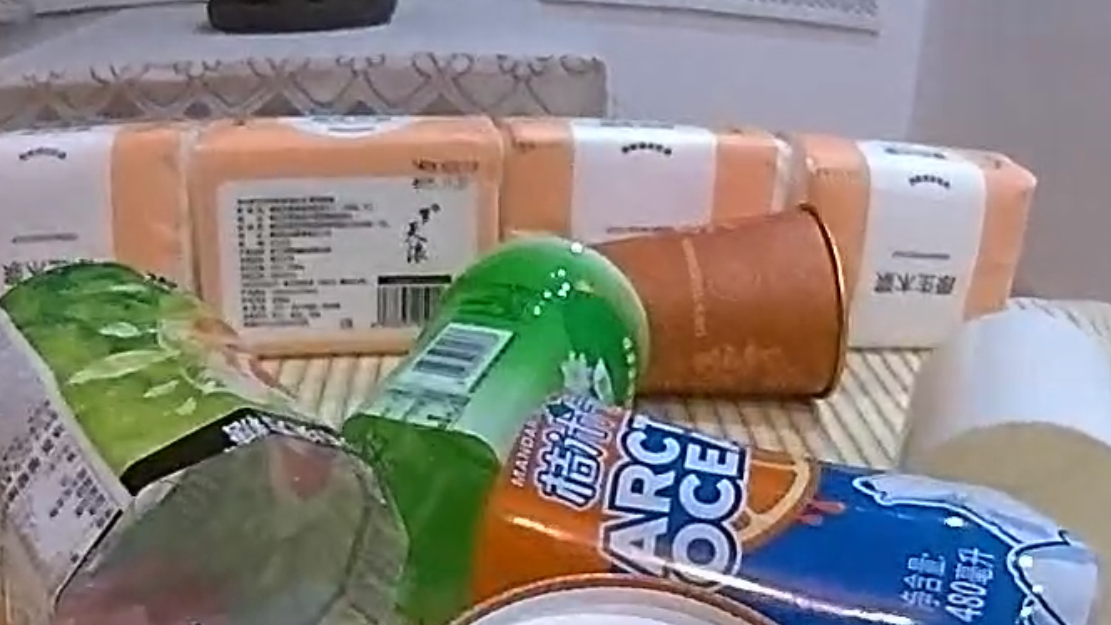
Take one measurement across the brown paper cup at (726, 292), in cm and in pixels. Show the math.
Real size: about 5.9 cm
Edge pixels: (715, 225), (745, 397)
Size in pixels = sqrt((745 - 715)^2 + (397 - 225)^2) = 175 px
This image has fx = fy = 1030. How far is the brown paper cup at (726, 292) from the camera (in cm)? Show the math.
Depth = focal length * real size / size in pixels = 1030 * 5.9 / 175 = 34.7 cm
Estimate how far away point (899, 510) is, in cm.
19.3
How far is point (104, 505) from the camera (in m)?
0.158
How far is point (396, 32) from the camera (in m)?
1.121
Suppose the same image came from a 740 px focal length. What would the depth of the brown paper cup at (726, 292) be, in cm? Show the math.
Depth = focal length * real size / size in pixels = 740 * 5.9 / 175 = 24.9 cm
